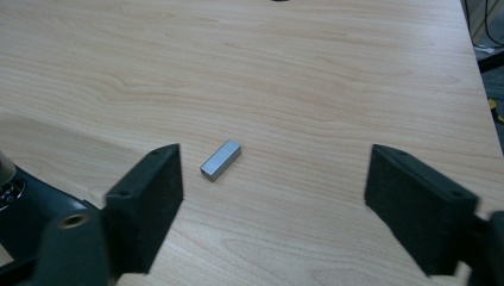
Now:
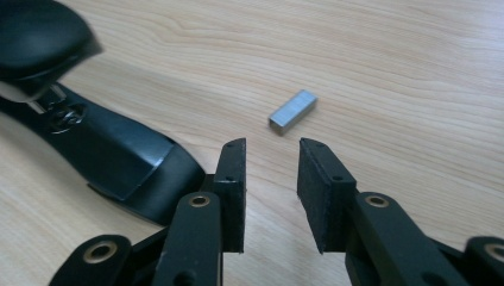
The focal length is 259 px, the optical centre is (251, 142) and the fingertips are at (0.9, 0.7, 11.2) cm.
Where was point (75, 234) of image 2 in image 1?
out of view
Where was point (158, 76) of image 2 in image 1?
[103, 135]
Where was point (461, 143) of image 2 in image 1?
[353, 173]
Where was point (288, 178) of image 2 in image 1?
[218, 219]
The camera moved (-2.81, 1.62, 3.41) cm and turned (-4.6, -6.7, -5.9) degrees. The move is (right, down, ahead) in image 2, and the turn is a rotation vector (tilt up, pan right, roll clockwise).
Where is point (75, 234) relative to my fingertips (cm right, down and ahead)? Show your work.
In image 1: out of view, so can't triangulate
Depth ≈ 14.5 cm
Right of the camera ≈ -10.0 cm
Down from the camera ≈ 5.2 cm
From the fingertips = (right, down, depth) - fingertips = (-10.0, 5.2, 14.5) - (0.9, 0.7, 11.2) = (-10.9, 4.5, 3.3) cm
Between the fingers? no
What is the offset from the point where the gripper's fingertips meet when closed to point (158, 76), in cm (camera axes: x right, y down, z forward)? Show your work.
In image 1: (103, 135)
Lens distortion: small
Corrected for the turn = (103, 135) rotated by (4.6, 6.7, 5.9) degrees = (142, 102)
Disparity in y = 102 - 76 = 26 px
Pixels from centre = 102 - 142 = -40 px
Depth = (focal length * move down - pixels from centre * move ahead) / disparity = (259 * 1.62 - (-40) * 3.41) / 26 = (419.58 - (-136.4)) / 26 = 555.98 / 26 = 21.4 cm
Right of the camera = (x - centre x) * depth / focal length = (158 - 251) * 21.4 / 259 = -7.7 cm
Down from the camera = (y - centre y) * depth / focal length = (76 - 142) * 21.4 / 259 = -5.5 cm
From the fingertips = (right, down, depth) - fingertips = (-7.7, -5.5, 21.4) - (0.9, 0.7, 11.2) = (-8.6, -6.2, 10.2) cm
Between the fingers? no
